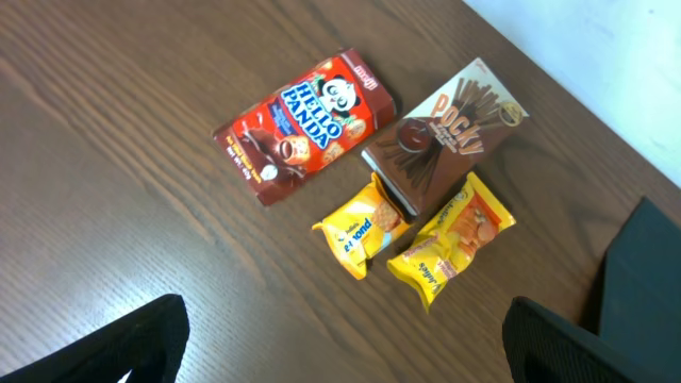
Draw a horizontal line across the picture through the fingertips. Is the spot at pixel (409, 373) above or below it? Below.
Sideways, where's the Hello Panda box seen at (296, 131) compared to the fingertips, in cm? Left 3.8cm.
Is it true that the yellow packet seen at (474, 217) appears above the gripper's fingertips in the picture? Yes.
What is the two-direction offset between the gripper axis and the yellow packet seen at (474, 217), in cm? Right 11.7cm / down 8.4cm.
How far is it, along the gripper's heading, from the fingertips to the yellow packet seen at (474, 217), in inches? ~7.7in.
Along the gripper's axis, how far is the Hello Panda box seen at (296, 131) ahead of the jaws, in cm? ~20.4cm.
